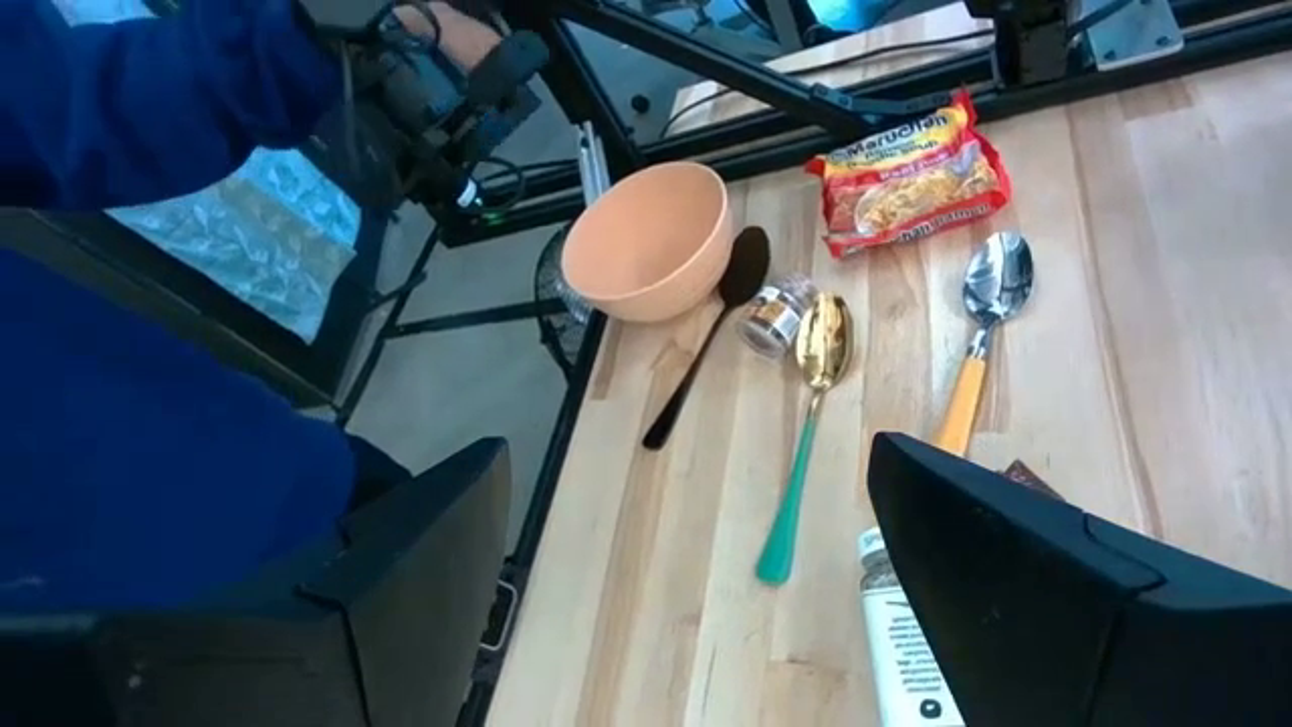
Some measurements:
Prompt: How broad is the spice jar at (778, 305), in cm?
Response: roughly 3.6 centimetres

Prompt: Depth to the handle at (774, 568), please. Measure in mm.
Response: roughly 396 millimetres

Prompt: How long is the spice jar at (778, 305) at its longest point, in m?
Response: roughly 0.065 metres

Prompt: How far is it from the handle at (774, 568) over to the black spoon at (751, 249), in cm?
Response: roughly 25.9 centimetres

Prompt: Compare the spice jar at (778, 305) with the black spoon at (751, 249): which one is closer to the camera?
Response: the spice jar

